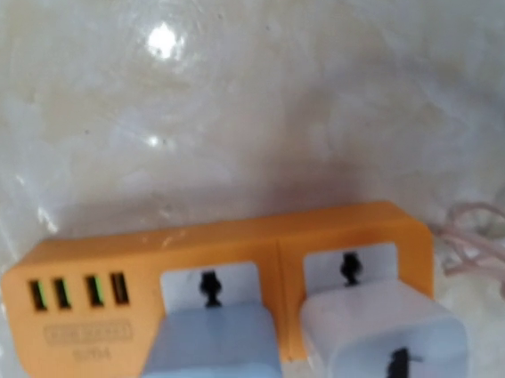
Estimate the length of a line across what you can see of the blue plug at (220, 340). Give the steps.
Physical size ≈ 3.7 cm
Edge pixels: (157, 340), (275, 340)
Size in the image = 275 − 157 = 118 px
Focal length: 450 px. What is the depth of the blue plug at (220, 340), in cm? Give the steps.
Distance from the camera = focal length × physical size / size in the image = 450 × 3.7 / 118 = 14.1 cm
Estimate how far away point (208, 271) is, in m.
0.153
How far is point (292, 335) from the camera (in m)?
0.157
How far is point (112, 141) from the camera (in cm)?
17.7
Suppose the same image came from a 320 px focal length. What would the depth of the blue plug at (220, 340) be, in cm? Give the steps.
Distance from the camera = focal length × physical size / size in the image = 320 × 3.7 / 118 = 10.0 cm
